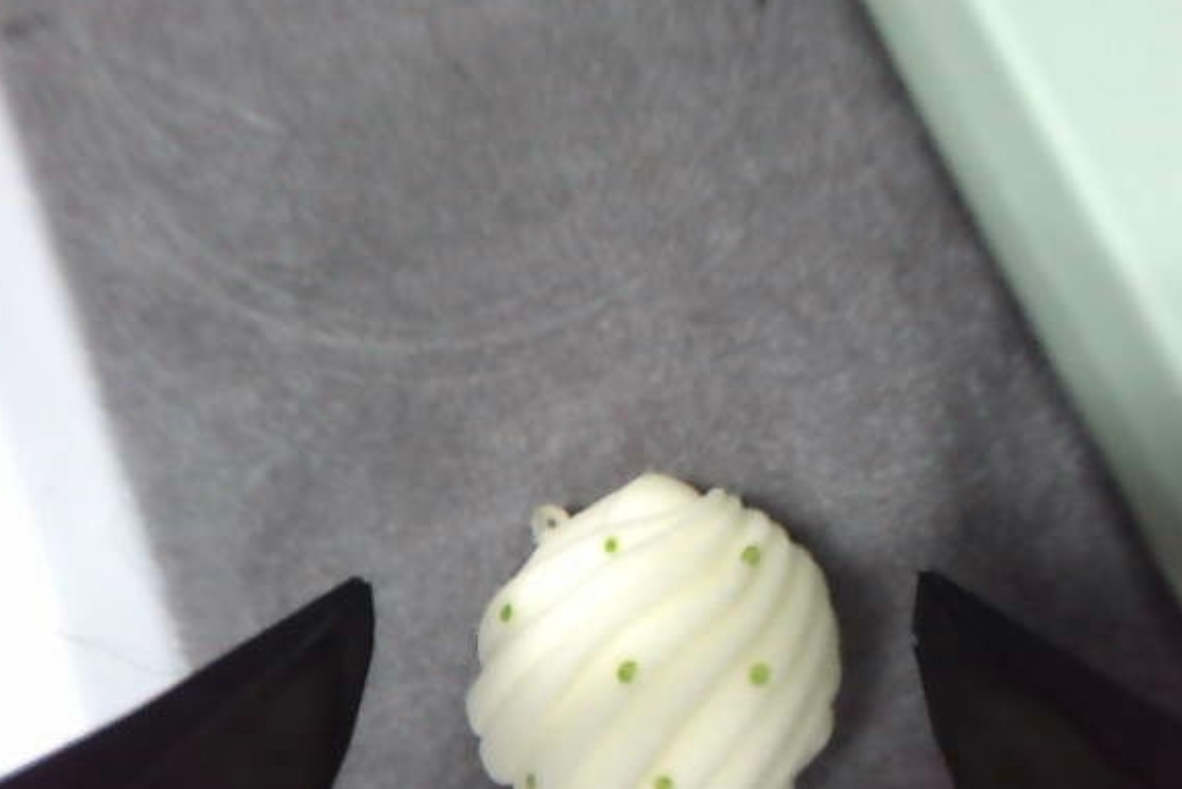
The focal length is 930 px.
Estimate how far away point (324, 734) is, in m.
0.106
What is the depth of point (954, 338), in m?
0.172
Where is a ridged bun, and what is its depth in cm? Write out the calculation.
Pixel: (659, 666)
Opposite edges: (478, 636), (835, 700)
Span in the image = sqrt((835 - 478)^2 + (700 - 636)^2) = 363 px
Physical span ≈ 5.4 cm
Distance = focal length * physical span / span in the image = 930 * 5.4 / 363 = 13.8 cm
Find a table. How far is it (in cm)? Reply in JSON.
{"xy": [445, 225], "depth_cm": 17.3}
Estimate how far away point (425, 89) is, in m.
0.178
